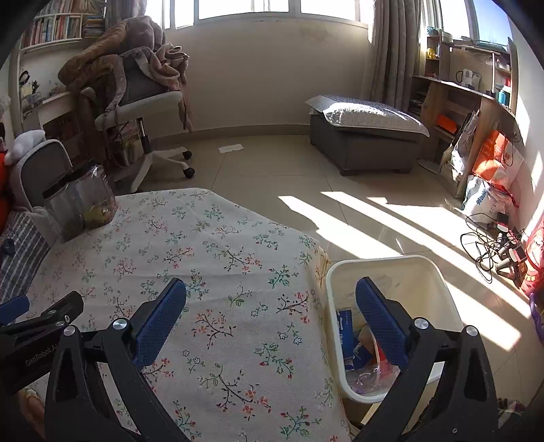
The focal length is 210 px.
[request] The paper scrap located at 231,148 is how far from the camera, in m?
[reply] Around 1.405 m.
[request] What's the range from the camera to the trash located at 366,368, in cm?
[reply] 30.2 cm.
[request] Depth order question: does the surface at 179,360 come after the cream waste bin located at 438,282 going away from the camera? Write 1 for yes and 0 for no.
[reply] 0
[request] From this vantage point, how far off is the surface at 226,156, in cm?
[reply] Depth: 129.6 cm.
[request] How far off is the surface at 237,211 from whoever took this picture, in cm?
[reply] About 44.9 cm from the camera.
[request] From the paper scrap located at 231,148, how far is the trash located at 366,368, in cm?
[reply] Somewhere around 144.2 cm.
